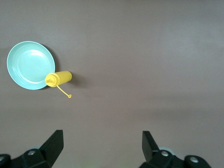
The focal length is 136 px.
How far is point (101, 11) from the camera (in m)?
0.539
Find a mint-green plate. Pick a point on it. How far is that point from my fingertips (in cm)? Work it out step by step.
Where the fingertips would meet: at (103, 133), depth: about 16.4 cm
Mint-green plate: at (30, 64), depth: about 57.3 cm
Ahead = object depth - fingertip depth = 57.3 - 16.4 = 40.9 cm
Right of the fingertips: about -34.1 cm
Down from the fingertips: about -14.4 cm
Distance = sqrt(ahead^2 + right^2 + down^2) = sqrt(40.9^2 + (-34.1)^2 + (-14.4)^2) = 55.2 cm
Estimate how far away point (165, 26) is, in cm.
54.5
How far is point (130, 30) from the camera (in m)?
0.549
